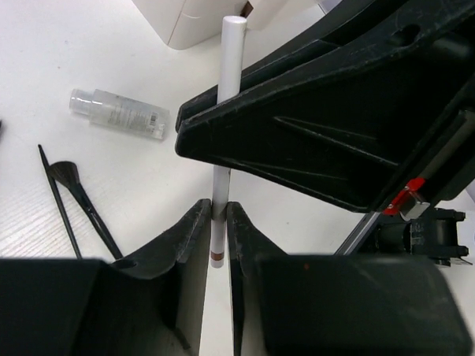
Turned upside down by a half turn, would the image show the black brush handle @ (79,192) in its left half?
No.
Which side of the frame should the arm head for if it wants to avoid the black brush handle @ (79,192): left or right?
Right.
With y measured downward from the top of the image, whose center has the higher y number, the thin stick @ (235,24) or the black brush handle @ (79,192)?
The black brush handle.
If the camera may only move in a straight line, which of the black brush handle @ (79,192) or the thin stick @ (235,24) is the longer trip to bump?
The black brush handle.
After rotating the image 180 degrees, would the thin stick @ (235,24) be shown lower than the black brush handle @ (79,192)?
Yes.
